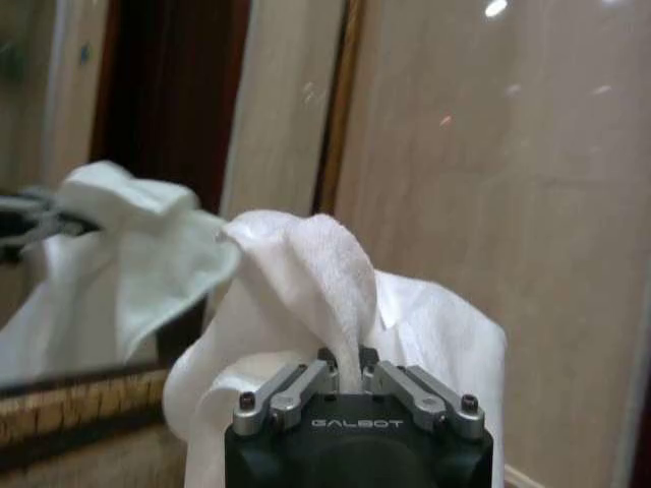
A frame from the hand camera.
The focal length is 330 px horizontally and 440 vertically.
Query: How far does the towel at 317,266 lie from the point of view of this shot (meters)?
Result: Roughly 0.187 m
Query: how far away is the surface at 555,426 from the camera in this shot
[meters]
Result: Roughly 0.414 m
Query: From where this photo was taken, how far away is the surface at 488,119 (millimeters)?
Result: Roughly 490 mm
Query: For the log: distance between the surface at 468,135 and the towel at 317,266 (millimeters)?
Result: Roughly 406 mm
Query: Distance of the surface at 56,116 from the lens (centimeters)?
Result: Roughly 141.6 cm
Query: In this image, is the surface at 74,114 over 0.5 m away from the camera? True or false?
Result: True
